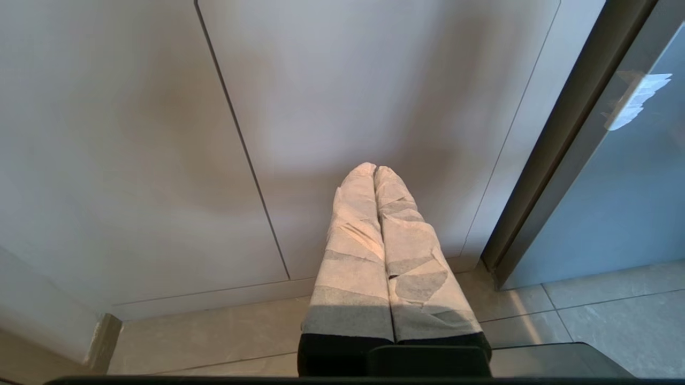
**Question:** Need depth of the cabinet doors seen at (332, 91) from the camera. Give it in cm.
**Answer:** 49.4 cm

**Question:** When you look at this picture and think about how far things are from the camera, which would you say is nearer, the point at (510, 191) or the point at (73, 192)?
**Answer:** The point at (73, 192)

**Question:** I'd like to know the distance between the cabinet doors seen at (332, 91) and the point at (583, 313). Give it in cm.
**Answer:** 93.7 cm

**Question:** Which lies at a shorter distance from the camera: the point at (84, 43) or the point at (273, 151)?
**Answer:** The point at (84, 43)

